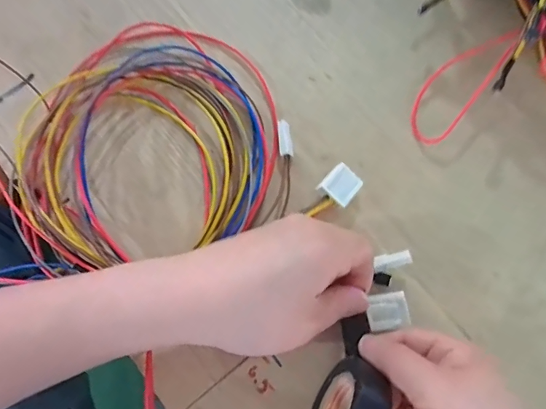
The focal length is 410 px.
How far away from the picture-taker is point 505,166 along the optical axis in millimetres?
287

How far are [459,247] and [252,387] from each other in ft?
0.534

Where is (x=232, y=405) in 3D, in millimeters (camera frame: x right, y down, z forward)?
(-25, 124, 251)

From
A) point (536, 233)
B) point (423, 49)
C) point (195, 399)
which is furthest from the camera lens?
point (423, 49)

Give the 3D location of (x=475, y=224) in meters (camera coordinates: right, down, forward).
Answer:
(0.137, 0.014, 0.276)

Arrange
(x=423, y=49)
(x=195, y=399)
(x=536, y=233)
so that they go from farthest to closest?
1. (x=423, y=49)
2. (x=536, y=233)
3. (x=195, y=399)

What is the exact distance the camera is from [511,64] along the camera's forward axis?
0.290 metres

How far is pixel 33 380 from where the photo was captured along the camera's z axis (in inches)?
8.29

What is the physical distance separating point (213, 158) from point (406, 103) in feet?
0.489

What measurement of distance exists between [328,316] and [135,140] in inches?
7.34

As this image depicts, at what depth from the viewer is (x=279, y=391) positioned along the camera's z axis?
0.832 feet

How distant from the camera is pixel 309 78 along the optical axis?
0.310 meters

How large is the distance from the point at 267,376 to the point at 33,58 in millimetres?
291

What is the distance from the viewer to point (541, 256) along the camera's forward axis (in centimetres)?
27.5

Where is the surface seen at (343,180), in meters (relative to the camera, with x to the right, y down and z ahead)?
(0.047, -0.016, 0.272)

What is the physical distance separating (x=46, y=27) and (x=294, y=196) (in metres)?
0.235

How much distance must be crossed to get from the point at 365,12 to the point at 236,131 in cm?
14.4

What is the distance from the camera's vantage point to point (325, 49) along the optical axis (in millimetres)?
317

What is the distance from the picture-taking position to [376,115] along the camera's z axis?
303 millimetres

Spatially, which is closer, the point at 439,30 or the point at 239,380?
the point at 239,380

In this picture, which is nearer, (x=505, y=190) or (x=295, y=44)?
(x=505, y=190)

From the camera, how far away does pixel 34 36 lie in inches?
12.45

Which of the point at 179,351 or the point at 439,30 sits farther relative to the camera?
the point at 439,30
